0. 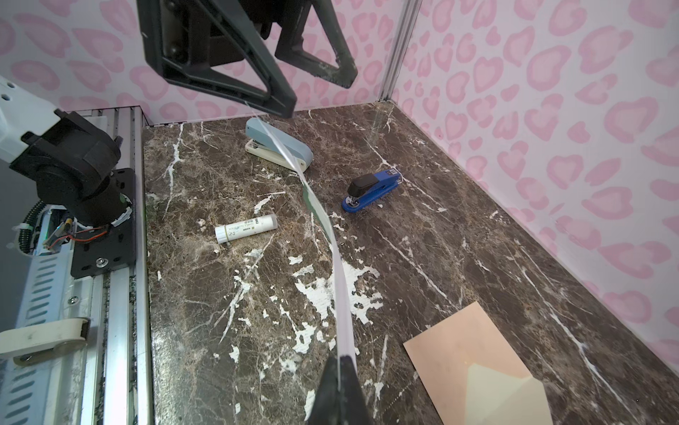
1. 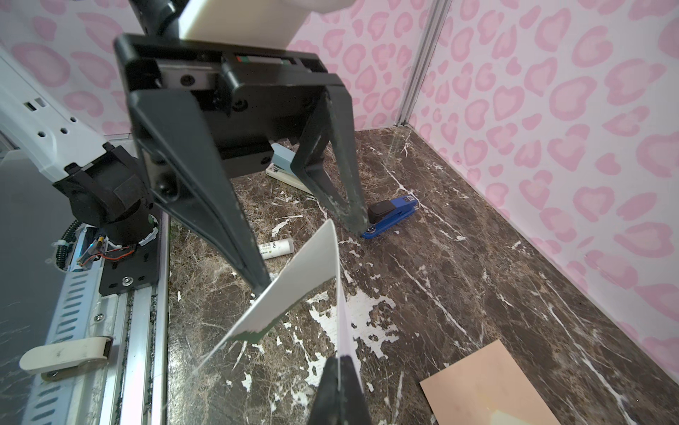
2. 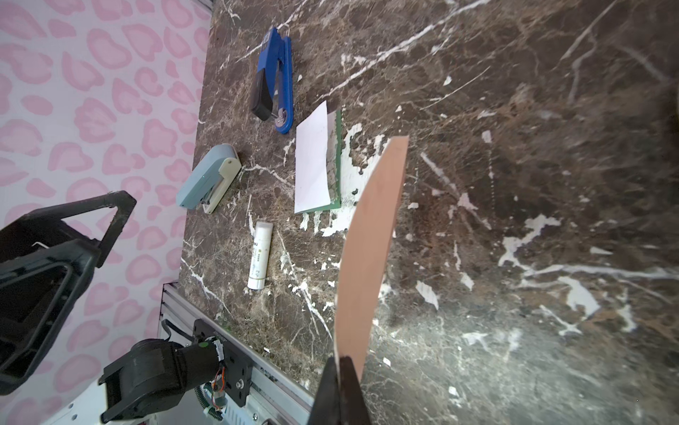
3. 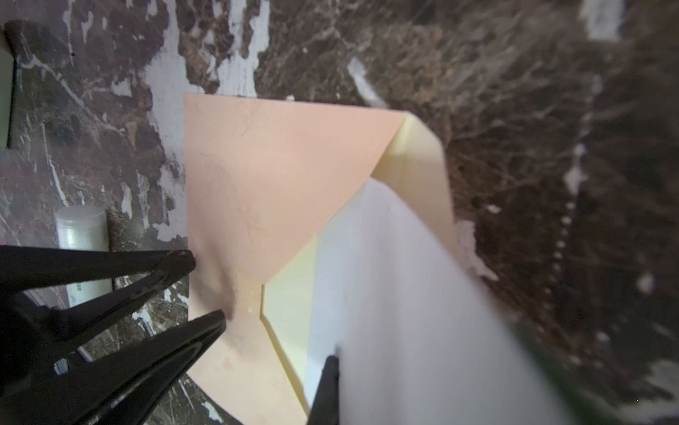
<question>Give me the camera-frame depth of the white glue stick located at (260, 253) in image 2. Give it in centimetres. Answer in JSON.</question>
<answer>{"value_cm": 36.4}</answer>
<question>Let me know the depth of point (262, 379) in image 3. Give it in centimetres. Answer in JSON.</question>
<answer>{"value_cm": 12.3}</answer>
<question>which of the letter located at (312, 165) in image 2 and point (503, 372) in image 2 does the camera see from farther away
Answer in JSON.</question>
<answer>{"value": "letter located at (312, 165) in image 2"}</answer>
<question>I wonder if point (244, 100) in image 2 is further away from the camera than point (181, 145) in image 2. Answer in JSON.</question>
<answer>{"value": false}</answer>
